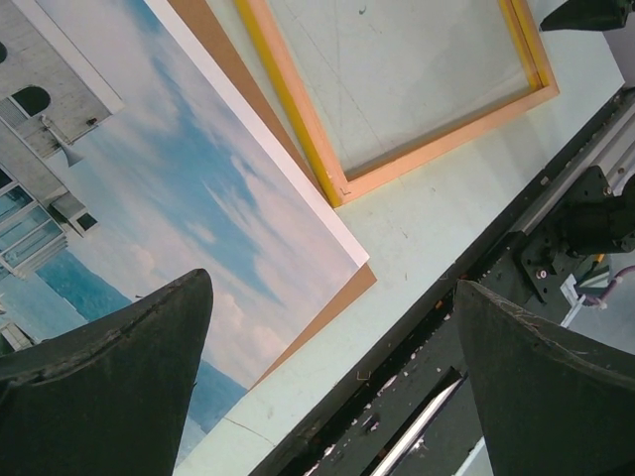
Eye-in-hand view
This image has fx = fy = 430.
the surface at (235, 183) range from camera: 33.1cm
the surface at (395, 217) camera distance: 39.7cm
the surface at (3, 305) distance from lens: 26.4cm
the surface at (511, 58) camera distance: 48.8cm
